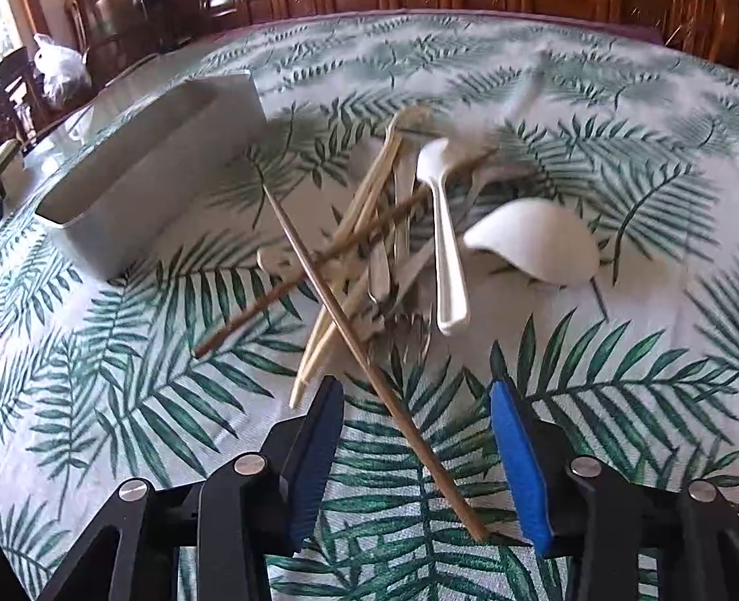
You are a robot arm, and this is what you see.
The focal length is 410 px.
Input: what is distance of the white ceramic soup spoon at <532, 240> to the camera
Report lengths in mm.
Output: 171 mm
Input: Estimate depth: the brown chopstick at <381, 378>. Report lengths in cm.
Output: 15.6 cm
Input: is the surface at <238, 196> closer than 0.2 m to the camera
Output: no
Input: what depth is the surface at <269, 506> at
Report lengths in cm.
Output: 7.4 cm
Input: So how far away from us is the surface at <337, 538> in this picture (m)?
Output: 0.127 m
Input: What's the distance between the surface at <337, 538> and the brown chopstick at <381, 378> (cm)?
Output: 6.4 cm
